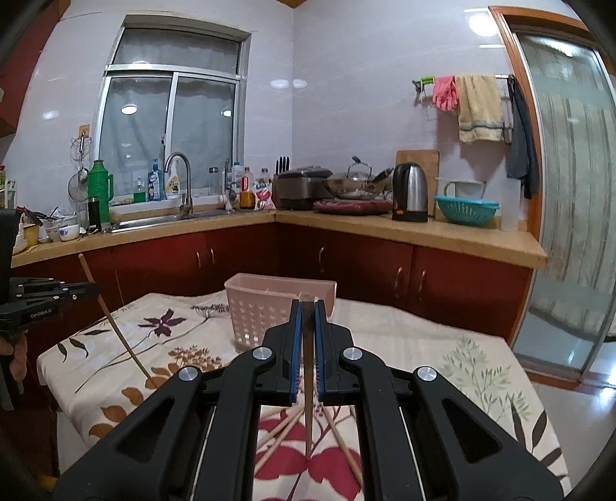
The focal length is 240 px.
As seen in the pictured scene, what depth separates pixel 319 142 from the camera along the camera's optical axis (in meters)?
1.625

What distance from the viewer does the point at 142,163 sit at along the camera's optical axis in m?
1.256

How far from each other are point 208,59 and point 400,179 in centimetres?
183.7

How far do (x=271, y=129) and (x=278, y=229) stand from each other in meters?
0.985

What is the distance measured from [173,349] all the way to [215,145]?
1596mm

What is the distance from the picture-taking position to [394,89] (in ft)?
3.648

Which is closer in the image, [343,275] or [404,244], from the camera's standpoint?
[404,244]

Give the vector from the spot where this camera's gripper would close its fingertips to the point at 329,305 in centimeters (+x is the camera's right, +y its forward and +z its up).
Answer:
(3.4, 27.0, -6.1)

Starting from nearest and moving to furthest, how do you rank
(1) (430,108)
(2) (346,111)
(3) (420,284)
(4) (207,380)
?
(4) (207,380) → (3) (420,284) → (1) (430,108) → (2) (346,111)

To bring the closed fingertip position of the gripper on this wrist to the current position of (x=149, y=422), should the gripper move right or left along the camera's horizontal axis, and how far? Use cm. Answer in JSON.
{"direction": "left", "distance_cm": 4.6}

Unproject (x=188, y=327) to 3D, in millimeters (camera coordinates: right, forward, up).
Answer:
(-285, 490, -188)

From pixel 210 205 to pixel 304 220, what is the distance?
789 millimetres

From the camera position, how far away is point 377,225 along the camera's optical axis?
2.551 feet

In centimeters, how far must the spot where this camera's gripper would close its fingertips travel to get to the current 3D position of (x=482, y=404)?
36.9

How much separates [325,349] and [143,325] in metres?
0.595

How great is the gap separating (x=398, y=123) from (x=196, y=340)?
138.4 centimetres

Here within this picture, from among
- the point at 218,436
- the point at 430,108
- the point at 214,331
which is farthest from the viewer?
the point at 430,108

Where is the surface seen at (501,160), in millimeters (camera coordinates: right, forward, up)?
(909, 791, 413)

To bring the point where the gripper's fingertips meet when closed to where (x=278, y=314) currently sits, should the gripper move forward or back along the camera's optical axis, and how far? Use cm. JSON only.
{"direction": "forward", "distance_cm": 24.1}

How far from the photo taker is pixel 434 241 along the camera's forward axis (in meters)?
0.616

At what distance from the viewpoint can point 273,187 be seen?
145.1cm

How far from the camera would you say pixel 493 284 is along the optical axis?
1.659 feet

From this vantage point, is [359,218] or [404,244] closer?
[404,244]

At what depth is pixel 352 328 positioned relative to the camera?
1.720 feet

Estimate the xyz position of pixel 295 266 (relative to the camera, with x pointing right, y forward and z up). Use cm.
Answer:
(-6.6, 113.8, -8.4)

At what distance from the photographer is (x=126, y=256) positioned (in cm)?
72.0

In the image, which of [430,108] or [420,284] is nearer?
[420,284]
